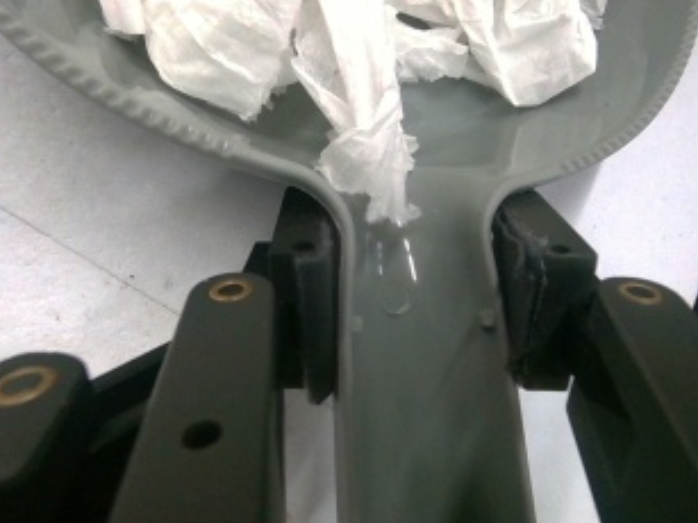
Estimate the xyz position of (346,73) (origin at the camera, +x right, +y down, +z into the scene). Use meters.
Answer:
(0.000, -0.033, 0.088)

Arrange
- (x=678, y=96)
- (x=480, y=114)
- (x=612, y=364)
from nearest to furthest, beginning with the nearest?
(x=612, y=364) → (x=480, y=114) → (x=678, y=96)

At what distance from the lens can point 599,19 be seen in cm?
12.0

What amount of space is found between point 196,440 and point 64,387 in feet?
0.054

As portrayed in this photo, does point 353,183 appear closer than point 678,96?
Yes

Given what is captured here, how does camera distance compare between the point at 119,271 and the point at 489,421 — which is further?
the point at 119,271

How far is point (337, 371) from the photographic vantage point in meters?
0.080

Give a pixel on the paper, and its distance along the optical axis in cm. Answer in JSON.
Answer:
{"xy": [346, 60], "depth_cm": 8.8}

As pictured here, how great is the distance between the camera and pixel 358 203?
0.092m

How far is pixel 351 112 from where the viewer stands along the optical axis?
0.297 ft

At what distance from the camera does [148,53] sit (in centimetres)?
9.3

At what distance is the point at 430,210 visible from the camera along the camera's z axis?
94 millimetres

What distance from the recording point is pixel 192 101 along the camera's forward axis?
0.315ft

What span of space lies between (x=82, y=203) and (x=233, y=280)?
0.144ft

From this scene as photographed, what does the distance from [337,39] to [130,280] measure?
6.1 centimetres

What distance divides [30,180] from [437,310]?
82 mm

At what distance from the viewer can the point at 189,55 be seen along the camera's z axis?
9.1cm

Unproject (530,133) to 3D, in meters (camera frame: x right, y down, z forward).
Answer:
(0.042, -0.030, 0.111)
